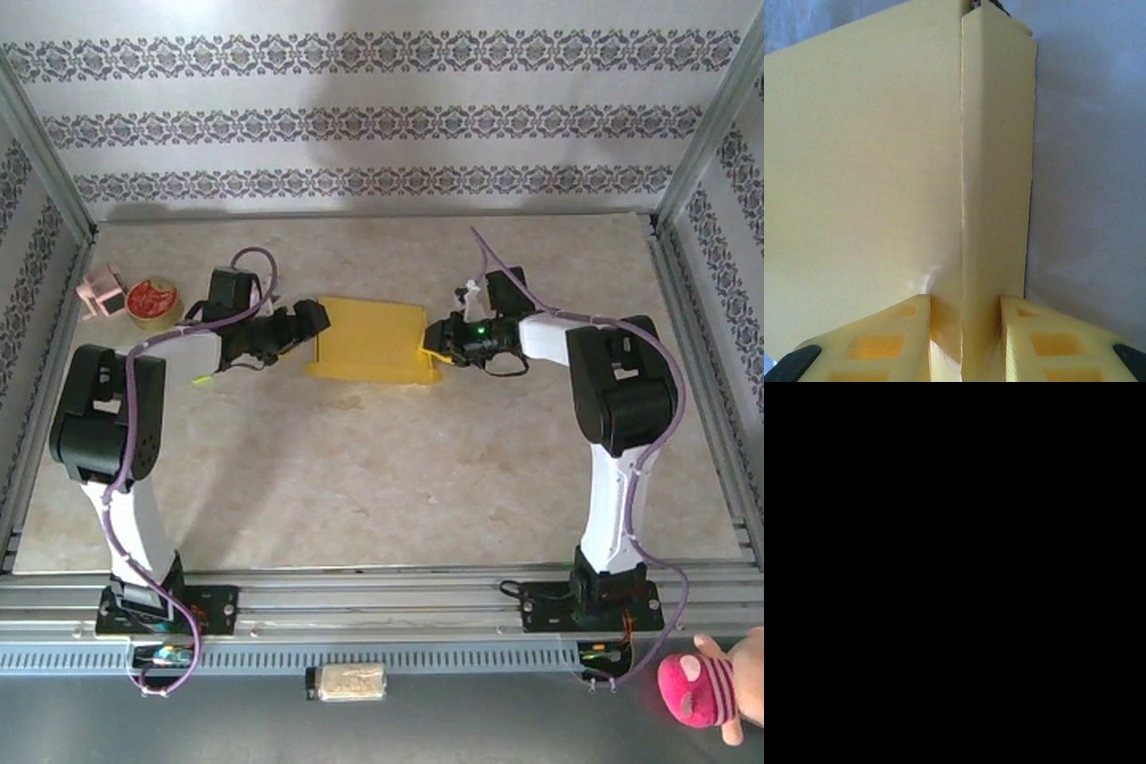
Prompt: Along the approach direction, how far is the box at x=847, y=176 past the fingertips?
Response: 3.2 cm.

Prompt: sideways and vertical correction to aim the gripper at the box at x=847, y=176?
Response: Left: 4.2 cm, up: 3.1 cm.

